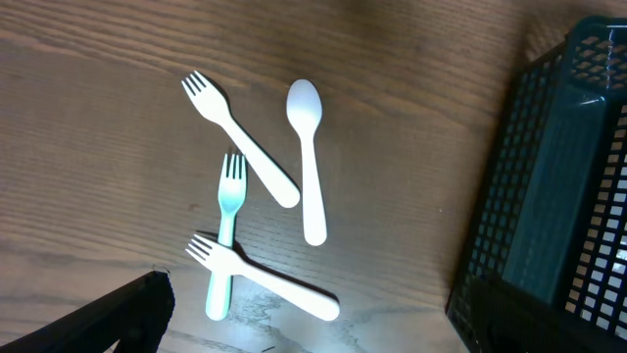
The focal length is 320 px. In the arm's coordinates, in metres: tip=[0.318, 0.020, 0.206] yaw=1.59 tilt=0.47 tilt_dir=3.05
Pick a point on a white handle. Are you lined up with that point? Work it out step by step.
White handle: pixel (281, 187)
Spot straight below the gripper: (302, 212)
Error right in the picture ≈ -0.021 m
Error up in the picture ≈ 0.024 m
Picture right, in the arm's axes = (cos(yaw), sin(yaw)) = (cos(1.59), sin(1.59)) = (-0.019, 1.000)
Picture up, in the arm's axes = (-sin(yaw), cos(yaw)) = (-1.000, -0.019)
Move = error right × picture right + error up × picture up = -0.021 × (-0.019, 1.000) + 0.024 × (-1.000, -0.019) = (-0.024, -0.021) m
New position = tip + move = (0.318, 0.020) + (-0.024, -0.021) = (0.294, -0.001) m
Distance to move = √((-0.024)² + (-0.021)²) = 0.032 m
Lined up (within 0.02 m)? 0.032 ≥ 0.02, so no
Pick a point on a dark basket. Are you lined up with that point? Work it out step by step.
Dark basket: pixel (547, 240)
Spot straight below the gripper: (302, 212)
Error right in the picture ≈ 0.248 m
Error up in the picture ≈ -0.026 m
Picture right, in the arm's axes = (cos(yaw), sin(yaw)) = (cos(1.59), sin(1.59)) = (-0.019, 1.000)
Picture up, in the arm's axes = (-sin(yaw), cos(yaw)) = (-1.000, -0.019)
Move = error right × picture right + error up × picture up = 0.248 × (-0.019, 1.000) + (-0.026) × (-1.000, -0.019) = (0.021, 0.248) m
New position = tip + move = (0.318, 0.020) + (0.021, 0.248) = (0.339, 0.268) m
Distance to move = √(0.021² + 0.248²) = 0.249 m
Lined up (within 0.02 m)? 0.249 ≥ 0.02, so no
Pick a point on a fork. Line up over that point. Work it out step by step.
Fork: pixel (206, 96)
Spot straight below the gripper: (302, 212)
Error right in the picture ≈ -0.093 m
Error up in the picture ≈ 0.110 m
Picture right, in the arm's axes = (cos(yaw), sin(yaw)) = (cos(1.59), sin(1.59)) = (-0.019, 1.000)
Picture up, in the arm's axes = (-sin(yaw), cos(yaw)) = (-1.000, -0.019)
Move = error right × picture right + error up × picture up = -0.093 × (-0.019, 1.000) + 0.110 × (-1.000, -0.019) = (-0.108, -0.095) m
New position = tip + move = (0.318, 0.020) + (-0.108, -0.095) = (0.210, -0.075) m
Distance to move = √((-0.108)² + (-0.095)²) = 0.144 m
Lined up to begin with (within 0.02 m)? 0.144 ≥ 0.02, so no
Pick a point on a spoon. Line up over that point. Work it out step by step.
Spoon: pixel (304, 98)
Spot straight below the gripper: (302, 212)
Error right in the picture ≈ 0.000 m
Error up in the picture ≈ 0.110 m
Picture right, in the arm's axes = (cos(yaw), sin(yaw)) = (cos(1.59), sin(1.59)) = (-0.019, 1.000)
Picture up, in the arm's axes = (-sin(yaw), cos(yaw)) = (-1.000, -0.019)
Move = error right × picture right + error up × picture up = 0.000 × (-0.019, 1.000) + 0.110 × (-1.000, -0.019) = (-0.110, -0.002) m
New position = tip + move = (0.318, 0.020) + (-0.110, -0.002) = (0.208, 0.018) m
Distance to move = √((-0.110)² + (-0.002)²) = 0.110 m
Lined up to begin with (within 0.02 m)? 0.110 ≥ 0.02, so no
